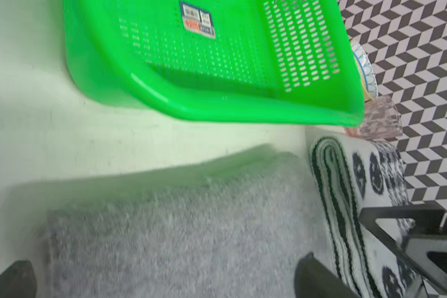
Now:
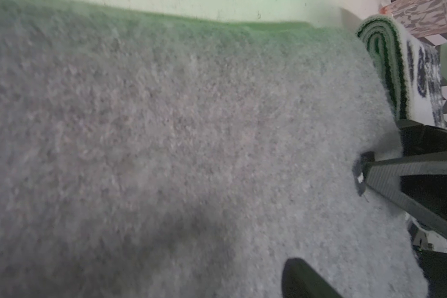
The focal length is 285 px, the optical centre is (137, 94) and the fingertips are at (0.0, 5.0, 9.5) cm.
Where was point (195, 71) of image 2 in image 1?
[171, 225]
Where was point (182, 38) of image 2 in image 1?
[164, 204]
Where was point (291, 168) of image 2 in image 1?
[239, 277]
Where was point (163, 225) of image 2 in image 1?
out of view
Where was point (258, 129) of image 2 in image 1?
[213, 254]
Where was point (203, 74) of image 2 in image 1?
[176, 226]
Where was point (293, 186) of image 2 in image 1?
[242, 291]
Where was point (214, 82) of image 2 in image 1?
[183, 229]
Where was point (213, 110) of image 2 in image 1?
[182, 247]
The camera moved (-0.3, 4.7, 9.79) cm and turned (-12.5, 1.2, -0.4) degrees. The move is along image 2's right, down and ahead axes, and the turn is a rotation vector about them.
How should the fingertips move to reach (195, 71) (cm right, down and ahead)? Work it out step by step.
Same point in image 1: (171, 225)
Lens distortion: small, but non-square pixels can throw off triangulation
Depth ≈ 11.3 cm
Right of the camera = (x - centre x) · depth / focal length = (195 - 137) · 11.3 / 285 = 2.3 cm
Down from the camera = (y - centre y) · depth / focal length = (71 - 94) · 11.3 / 285 = -0.9 cm
From the fingertips = (right, down, depth) - fingertips = (2.3, -0.9, 11.3) - (0.0, 5.0, 9.5) = (2.3, -5.9, 1.8) cm
Between the fingers? no
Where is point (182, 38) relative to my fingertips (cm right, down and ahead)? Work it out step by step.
Same point in image 1: (164, 204)
Lens distortion: small, but non-square pixels can throw off triangulation
Depth ≈ 11.3 cm
Right of the camera = (x - centre x) · depth / focal length = (182 - 137) · 11.3 / 285 = 1.8 cm
Down from the camera = (y - centre y) · depth / focal length = (38 - 94) · 11.3 / 285 = -2.2 cm
From the fingertips = (right, down, depth) - fingertips = (1.8, -2.2, 11.3) - (0.0, 5.0, 9.5) = (1.8, -7.2, 1.8) cm
Between the fingers? no
